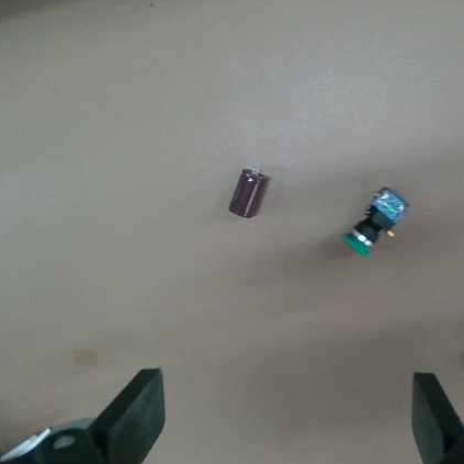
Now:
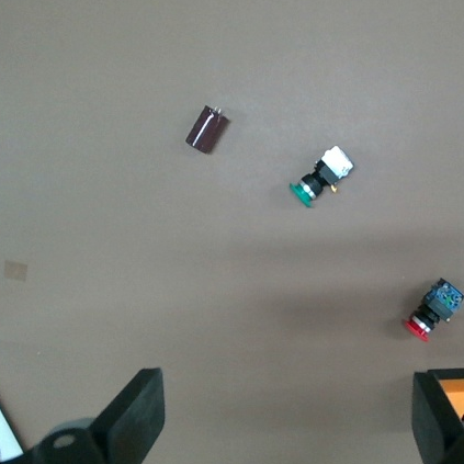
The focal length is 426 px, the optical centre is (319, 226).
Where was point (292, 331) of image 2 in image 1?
[367, 378]
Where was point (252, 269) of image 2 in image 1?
[317, 323]
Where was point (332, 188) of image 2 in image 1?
[389, 233]
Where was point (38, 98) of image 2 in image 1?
[73, 188]
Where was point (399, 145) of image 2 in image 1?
[452, 174]
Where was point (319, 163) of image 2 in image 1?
[371, 210]
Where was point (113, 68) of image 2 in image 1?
[141, 145]
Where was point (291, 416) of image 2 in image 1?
[378, 458]
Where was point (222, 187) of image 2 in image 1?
[273, 247]
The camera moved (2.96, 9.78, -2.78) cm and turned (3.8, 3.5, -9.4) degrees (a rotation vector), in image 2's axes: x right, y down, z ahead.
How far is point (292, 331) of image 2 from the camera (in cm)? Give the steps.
Match in image 1: (367, 378)
Lens distortion: small
Corrected for the turn = (367, 378) rotated by (-3.8, -3.5, 9.4) degrees = (313, 414)
Disparity in y = 414 - 331 = 83 px
Pixels from centre = 414 - 226 = 188 px
Depth = (focal length * move down - pixels from centre * move ahead) / disparity = (426 * 9.78 - 188 * (-2.78)) / 83 = (4166.28 - (-522.64)) / 83 = 4688.92 / 83 = 56.5 cm
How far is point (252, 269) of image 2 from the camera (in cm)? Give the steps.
Match in image 1: (317, 323)
Lens distortion: small
Corrected for the turn = (317, 323) rotated by (-3.8, -3.5, 9.4) degrees = (272, 350)
Disparity in y = 350 - 269 = 81 px
Pixels from centre = 350 - 226 = 124 px
Depth = (focal length * move down - pixels from centre * move ahead) / disparity = (426 * 9.78 - 124 * (-2.78)) / 81 = (4166.28 - (-344.72)) / 81 = 4511 / 81 = 55.7 cm
